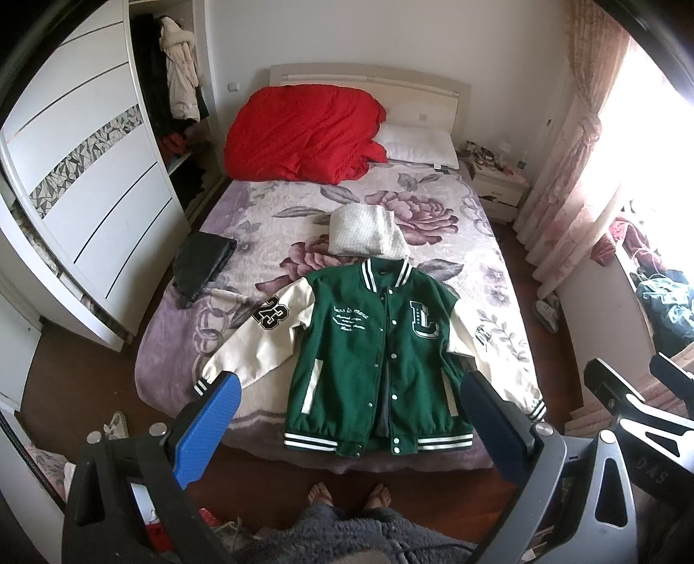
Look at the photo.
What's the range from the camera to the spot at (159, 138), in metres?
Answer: The range from the camera to the spot at (159, 138) is 1.233m.
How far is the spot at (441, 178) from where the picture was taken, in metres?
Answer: The distance from the camera to the spot at (441, 178) is 1.439m.
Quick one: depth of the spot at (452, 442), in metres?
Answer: The distance between the camera and the spot at (452, 442) comes out to 0.636m.
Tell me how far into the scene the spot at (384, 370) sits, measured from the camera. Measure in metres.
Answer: The estimated depth of the spot at (384, 370) from the camera is 0.761m.
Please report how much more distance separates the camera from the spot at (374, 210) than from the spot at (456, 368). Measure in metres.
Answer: The offset in depth of the spot at (374, 210) relative to the spot at (456, 368) is 0.302m.
